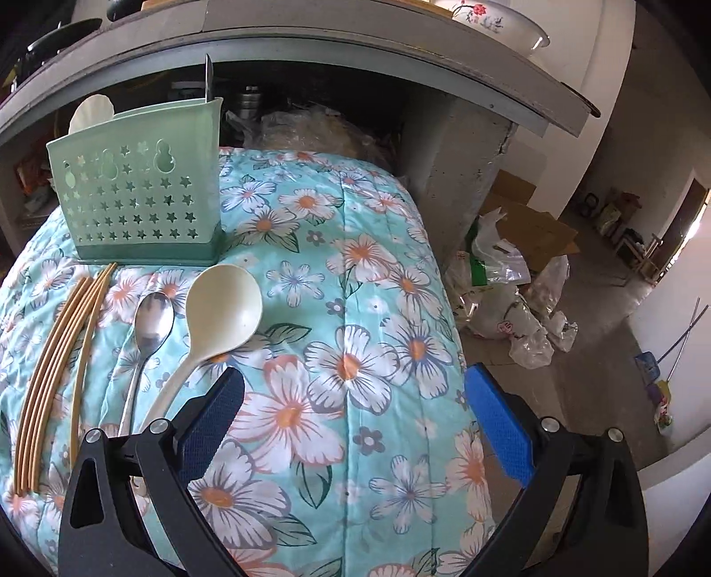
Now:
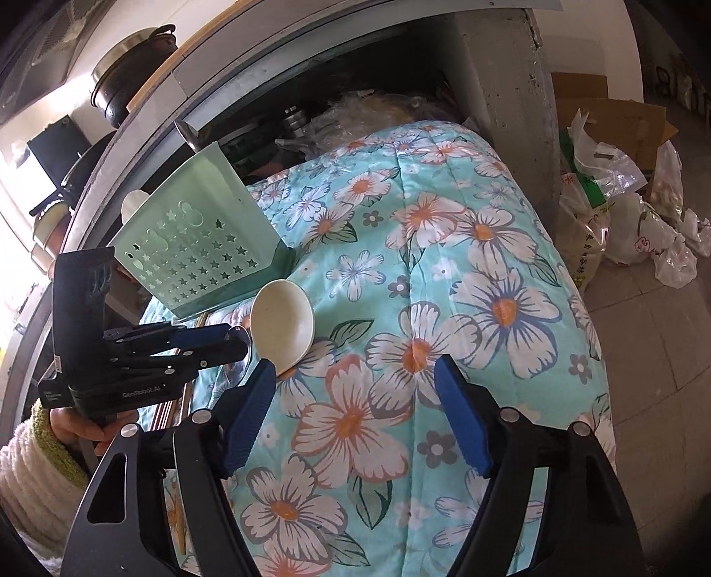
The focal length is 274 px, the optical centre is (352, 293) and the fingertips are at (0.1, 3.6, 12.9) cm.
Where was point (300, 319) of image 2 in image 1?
[246, 310]
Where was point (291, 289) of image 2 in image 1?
[244, 279]
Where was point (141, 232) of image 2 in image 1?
[95, 147]
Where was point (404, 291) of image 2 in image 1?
[340, 312]
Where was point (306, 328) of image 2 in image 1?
[251, 321]
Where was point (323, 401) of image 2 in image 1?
[262, 392]
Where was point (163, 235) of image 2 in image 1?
[118, 163]
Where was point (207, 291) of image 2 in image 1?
[128, 241]
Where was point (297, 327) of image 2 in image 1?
[240, 317]
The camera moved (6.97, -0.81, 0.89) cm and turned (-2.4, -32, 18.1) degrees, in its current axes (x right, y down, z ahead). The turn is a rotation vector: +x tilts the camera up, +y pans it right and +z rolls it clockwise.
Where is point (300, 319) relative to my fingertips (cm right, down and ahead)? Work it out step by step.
Match in image 1: (246, 310)
Lens distortion: small
Without the rotation = (246, 310) rotated by (2.4, 32, -18.1) degrees = (410, 305)
Disparity in x = 410 − 300 = 110 px
Pixels from centre = 410 − 352 = 58 px
Depth = (focal length × move right − pixels from centre × move ahead) ÷ disparity = (274 × 6.97 − 58 × 0.89) ÷ 110 = (1909.78 − 51.62) ÷ 110 = 1858.16 ÷ 110 = 16.9 cm
Right of the camera = (x − centre x) × depth ÷ focal length = (300 − 352) × 16.9 ÷ 274 = -3.2 cm
Down from the camera = (y − centre y) × depth ÷ focal length = (319 − 293) × 16.9 ÷ 274 = 1.6 cm
Offset = (right, down, depth) − fingertips = (-3.2, 1.6, 16.9) − (0.1, 3.6, 12.9) = (-3.3, -2.0, 4.0) cm
Between the fingers? no
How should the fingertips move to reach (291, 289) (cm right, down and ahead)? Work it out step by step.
Match in image 1: (244, 279)
Lens distortion: small
Without the rotation = (244, 279) rotated by (2.4, 32, -18.1) degrees = (399, 277)
Disparity in x = 399 − 291 = 108 px
Pixels from centre = 399 − 352 = 47 px
Depth = (focal length × move right − pixels from centre × move ahead) ÷ disparity = (274 × 6.97 − 47 × 0.89) ÷ 108 = (1909.78 − 41.83) ÷ 108 = 1867.95 ÷ 108 = 17.3 cm
Right of the camera = (x − centre x) × depth ÷ focal length = (291 − 352) × 17.3 ÷ 274 = -3.9 cm
Down from the camera = (y − centre y) × depth ÷ focal length = (289 − 293) × 17.3 ÷ 274 = -0.3 cm
Offset = (right, down, depth) − fingertips = (-3.9, -0.3, 17.3) − (0.1, 3.6, 12.9) = (-4.0, -3.9, 4.4) cm
Between the fingers? no
